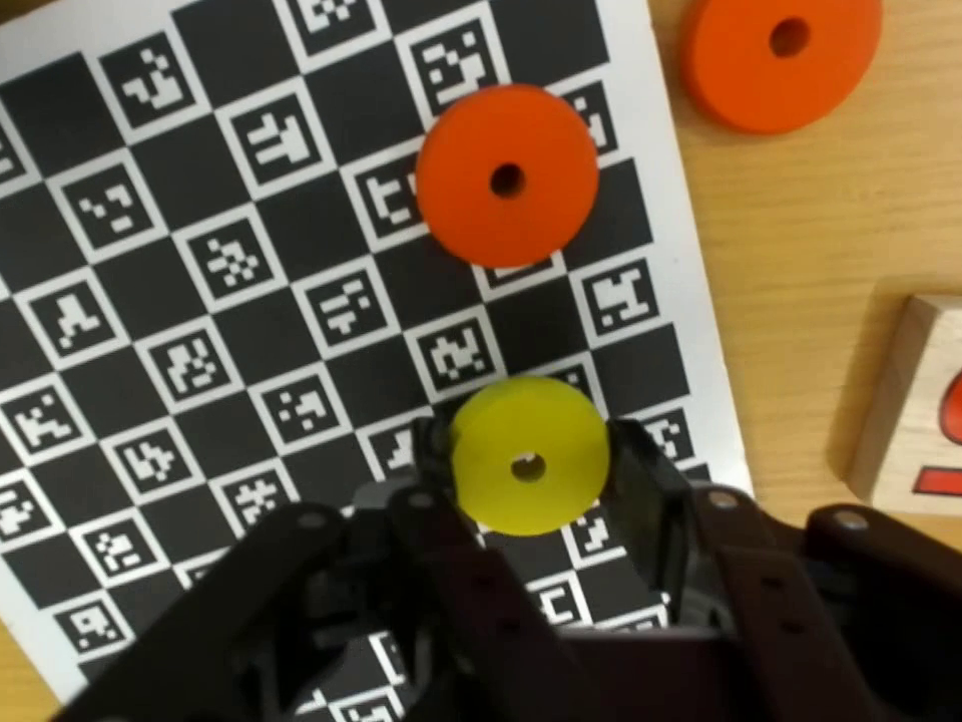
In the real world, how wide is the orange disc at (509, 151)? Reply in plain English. About 3.7 centimeters across.
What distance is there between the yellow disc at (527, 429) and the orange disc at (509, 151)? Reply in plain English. Around 5.8 centimeters, point to point.
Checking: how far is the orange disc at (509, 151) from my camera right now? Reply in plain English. The orange disc at (509, 151) sits about 14.8 centimeters away.
